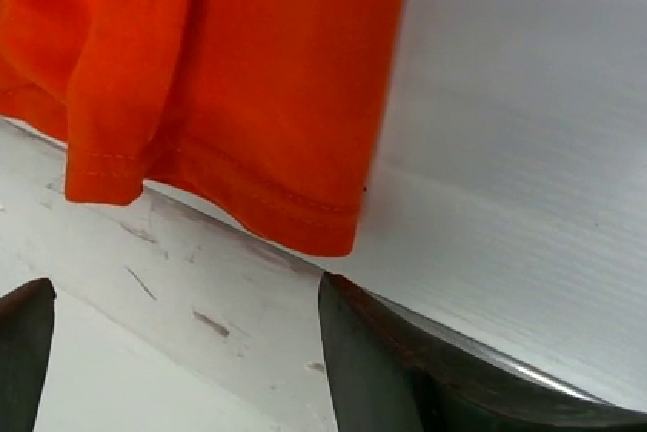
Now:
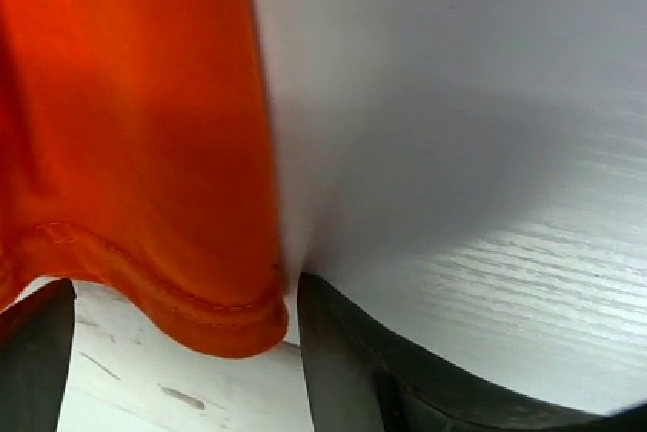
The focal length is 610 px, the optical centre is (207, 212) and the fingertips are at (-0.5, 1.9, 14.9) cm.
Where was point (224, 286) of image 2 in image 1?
[326, 186]
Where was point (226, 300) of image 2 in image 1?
[322, 199]
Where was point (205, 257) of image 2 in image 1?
[319, 158]
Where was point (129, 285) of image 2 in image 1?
[226, 188]
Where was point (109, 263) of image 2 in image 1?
[211, 170]
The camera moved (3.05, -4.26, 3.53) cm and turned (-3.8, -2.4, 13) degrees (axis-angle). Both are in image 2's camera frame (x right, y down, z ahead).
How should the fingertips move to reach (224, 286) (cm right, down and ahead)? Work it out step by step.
In image 1: (326, 186)
Lens distortion: small
Corrected for the turn = (326, 186) rotated by (3.8, 2.4, -13) degrees = (340, 116)
Shift in y = 116 - 286 = -170 px
Pixels from centre = 116 - 212 = -96 px
Depth = (focal length × move down - pixels from centre × move ahead) / shift = (610 × (-4.26) - (-96) × 3.53) / (-170) = (-2598.6 - (-338.88)) / (-170) = -2259.72 / (-170) = 13.3 cm
Right of the camera = (x - centre x) × depth / focal length = (224 - 207) × 13.3 / 610 = 0.4 cm
Down from the camera = (y - centre y) × depth / focal length = (286 - 212) × 13.3 / 610 = 1.6 cm
Offset = (right, down, depth) - fingertips = (0.4, 1.6, 13.3) - (-0.5, 1.9, 14.9) = (0.9, -0.3, -1.6) cm
Would closing now pinch that exact spot? maybe
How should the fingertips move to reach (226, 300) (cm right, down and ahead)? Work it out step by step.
In image 1: (322, 199)
Lens distortion: small
Corrected for the turn = (322, 199) rotated by (3.8, 2.4, -13) degrees = (339, 130)
Shift in y = 130 - 300 = -170 px
Pixels from centre = 130 - 212 = -82 px
Depth = (focal length × move down - pixels from centre × move ahead) / shift = (610 × (-4.26) - (-82) × 3.53) / (-170) = (-2598.6 - (-289.46)) / (-170) = -2309.14 / (-170) = 13.6 cm
Right of the camera = (x - centre x) × depth / focal length = (226 - 207) × 13.6 / 610 = 0.4 cm
Down from the camera = (y - centre y) × depth / focal length = (300 - 212) × 13.6 / 610 = 2.0 cm
Offset = (right, down, depth) - fingertips = (0.4, 2.0, 13.6) - (-0.5, 1.9, 14.9) = (0.9, 0.1, -1.3) cm
Would closing now pinch that exact spot? yes
